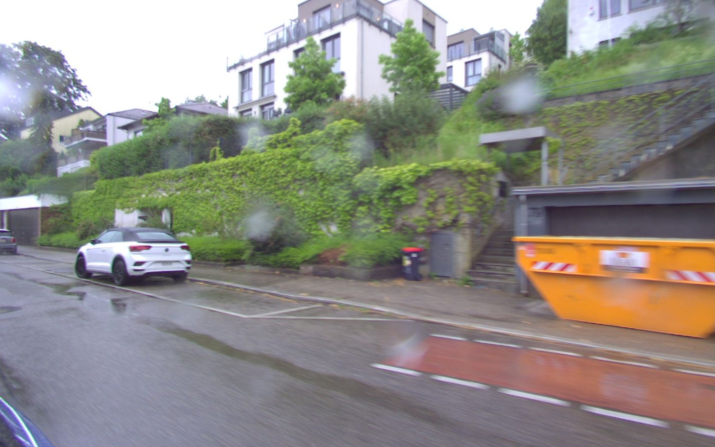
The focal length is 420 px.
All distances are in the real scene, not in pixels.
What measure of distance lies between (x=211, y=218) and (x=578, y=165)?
15.1m

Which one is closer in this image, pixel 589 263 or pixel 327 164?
pixel 589 263

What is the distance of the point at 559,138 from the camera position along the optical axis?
11934 millimetres

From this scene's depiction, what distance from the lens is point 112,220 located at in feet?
86.5

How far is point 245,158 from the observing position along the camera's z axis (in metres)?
17.2

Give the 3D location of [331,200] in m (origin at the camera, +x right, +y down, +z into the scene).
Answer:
(-0.84, -0.75, 13.92)

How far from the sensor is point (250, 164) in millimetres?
16836

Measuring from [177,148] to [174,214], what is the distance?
3.19 m

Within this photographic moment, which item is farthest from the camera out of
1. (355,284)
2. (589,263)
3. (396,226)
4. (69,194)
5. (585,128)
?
(69,194)

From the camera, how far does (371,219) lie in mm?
13312

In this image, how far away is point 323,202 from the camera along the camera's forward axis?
46.7ft

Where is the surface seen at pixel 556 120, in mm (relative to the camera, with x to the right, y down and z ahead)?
(7391, -3707, 15657)

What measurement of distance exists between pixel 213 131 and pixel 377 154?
9.62m

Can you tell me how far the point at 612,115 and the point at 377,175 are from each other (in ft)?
28.3

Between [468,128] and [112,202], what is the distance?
2187 cm

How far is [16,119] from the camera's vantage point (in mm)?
67250

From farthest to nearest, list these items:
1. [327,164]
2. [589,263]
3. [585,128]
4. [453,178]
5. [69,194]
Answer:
[69,194], [585,128], [327,164], [453,178], [589,263]

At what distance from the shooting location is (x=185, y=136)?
68.0 ft

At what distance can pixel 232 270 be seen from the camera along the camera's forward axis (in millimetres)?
14308

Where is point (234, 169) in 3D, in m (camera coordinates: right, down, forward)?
(-5.15, -2.20, 17.86)

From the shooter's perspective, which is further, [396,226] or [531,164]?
[531,164]

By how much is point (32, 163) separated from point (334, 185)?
59173mm

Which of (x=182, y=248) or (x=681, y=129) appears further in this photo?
(x=681, y=129)
